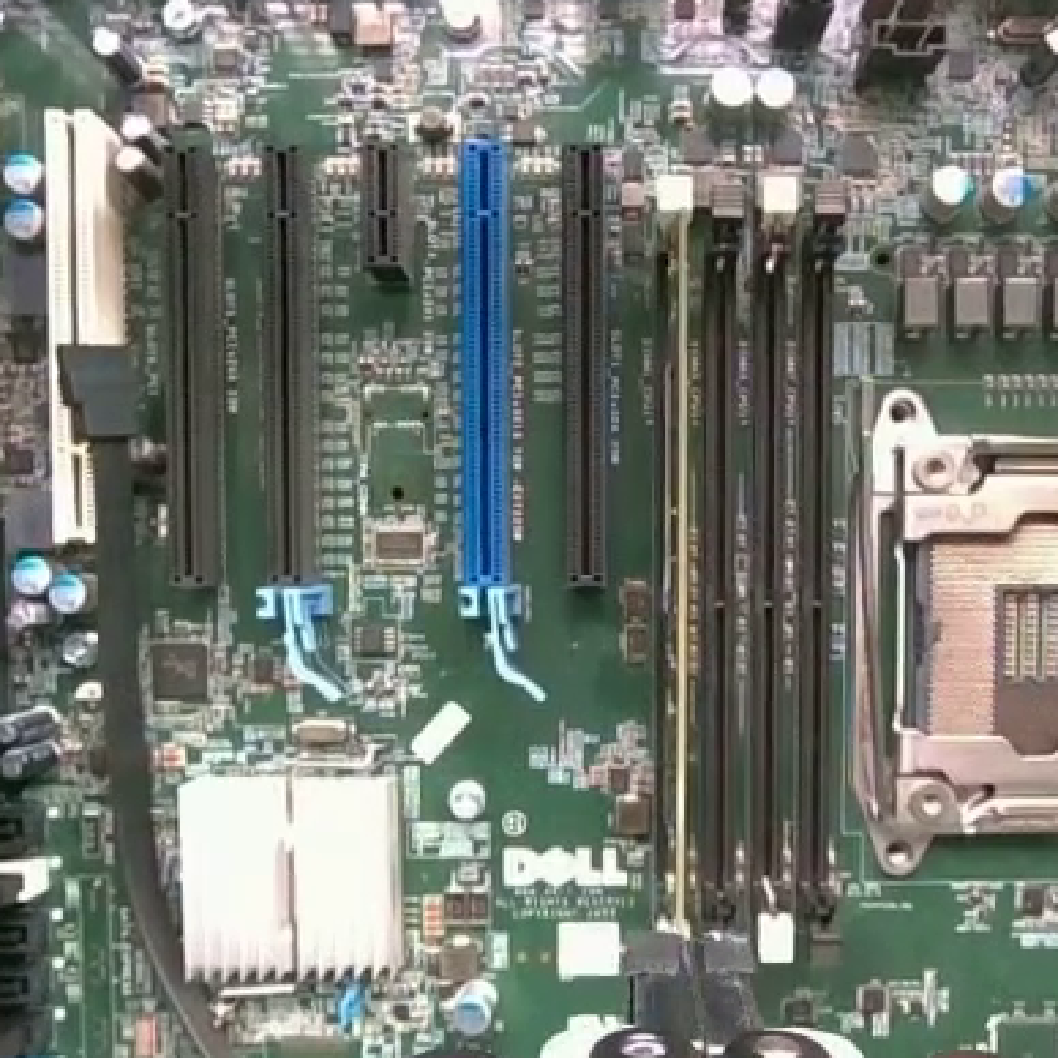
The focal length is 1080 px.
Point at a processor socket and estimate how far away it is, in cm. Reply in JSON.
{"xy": [1032, 571], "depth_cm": 22.9}
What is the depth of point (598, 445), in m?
0.227
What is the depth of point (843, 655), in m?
0.232
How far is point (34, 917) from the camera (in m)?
0.232
